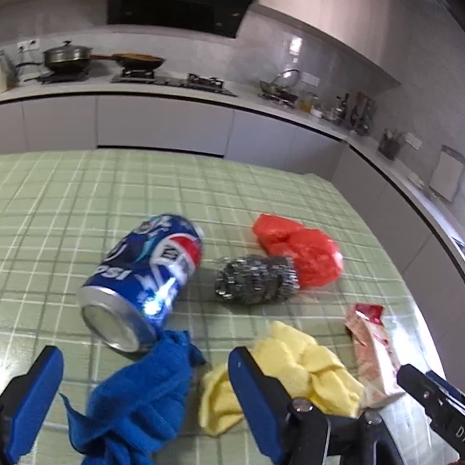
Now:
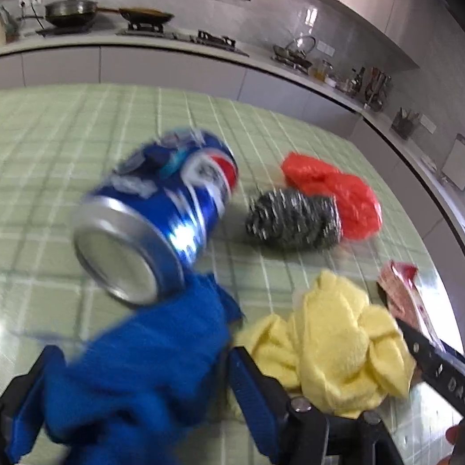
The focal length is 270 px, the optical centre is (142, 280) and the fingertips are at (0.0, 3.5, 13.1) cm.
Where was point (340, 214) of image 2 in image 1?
[297, 270]
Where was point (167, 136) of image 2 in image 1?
[143, 223]
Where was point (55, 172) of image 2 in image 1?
[65, 244]
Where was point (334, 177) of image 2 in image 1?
[296, 236]
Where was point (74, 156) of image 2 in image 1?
[79, 230]
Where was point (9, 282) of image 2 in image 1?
[37, 339]
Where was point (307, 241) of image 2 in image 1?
[267, 298]
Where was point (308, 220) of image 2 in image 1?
[265, 281]
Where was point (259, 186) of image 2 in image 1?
[232, 248]
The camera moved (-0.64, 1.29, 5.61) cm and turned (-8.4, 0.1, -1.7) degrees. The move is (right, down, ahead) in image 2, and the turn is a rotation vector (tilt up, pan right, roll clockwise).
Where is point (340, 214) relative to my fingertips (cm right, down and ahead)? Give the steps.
Match in image 1: (297, 270)
Lens distortion: too large to triangulate
Depth by eye ~ 16.7 cm
Right of the camera ~ 15.6 cm
Down from the camera ~ -5.2 cm
From the fingertips = (right, down, depth) - fingertips = (15.6, -5.2, 16.7) - (0.0, 3.5, 13.1) = (15.6, -8.7, 3.6) cm
Is that point where the fingertips would close? no
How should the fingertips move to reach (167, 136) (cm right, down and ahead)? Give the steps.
Match in image 1: (143, 223)
Lens distortion: too large to triangulate
Depth by eye ~ 14.2 cm
Right of the camera ~ 1.4 cm
Down from the camera ~ -8.4 cm
From the fingertips = (right, down, depth) - fingertips = (1.4, -8.4, 14.2) - (0.0, 3.5, 13.1) = (1.4, -11.9, 1.1) cm
Is that point where the fingertips would close? no
